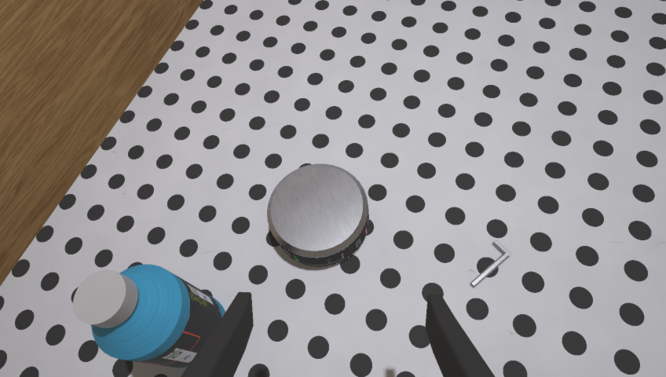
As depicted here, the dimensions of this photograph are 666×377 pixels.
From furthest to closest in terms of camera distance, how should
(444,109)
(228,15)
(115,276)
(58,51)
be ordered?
(58,51), (228,15), (444,109), (115,276)

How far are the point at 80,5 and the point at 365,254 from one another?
612mm

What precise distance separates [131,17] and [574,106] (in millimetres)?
719

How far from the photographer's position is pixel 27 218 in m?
0.67

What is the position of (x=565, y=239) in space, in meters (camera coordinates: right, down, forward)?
(0.192, 0.043, 0.348)

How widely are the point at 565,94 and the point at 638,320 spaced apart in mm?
214

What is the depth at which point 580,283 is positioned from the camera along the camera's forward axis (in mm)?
332

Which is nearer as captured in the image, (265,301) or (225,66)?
(265,301)

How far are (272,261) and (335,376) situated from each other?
4.22 inches

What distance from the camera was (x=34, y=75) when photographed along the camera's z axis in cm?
61.5

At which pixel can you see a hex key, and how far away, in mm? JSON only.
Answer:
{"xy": [493, 265], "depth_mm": 341}

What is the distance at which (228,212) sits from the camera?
392mm

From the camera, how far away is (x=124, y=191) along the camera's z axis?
1.360ft

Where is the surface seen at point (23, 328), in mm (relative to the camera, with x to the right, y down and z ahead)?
(-267, 121, 363)

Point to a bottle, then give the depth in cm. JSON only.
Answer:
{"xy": [147, 315], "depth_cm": 24.8}

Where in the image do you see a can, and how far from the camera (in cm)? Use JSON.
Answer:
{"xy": [319, 214], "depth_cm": 34.3}

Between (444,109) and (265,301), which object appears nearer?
(265,301)

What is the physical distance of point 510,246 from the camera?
0.35m

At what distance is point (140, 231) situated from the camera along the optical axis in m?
0.39

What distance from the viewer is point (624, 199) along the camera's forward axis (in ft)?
1.17
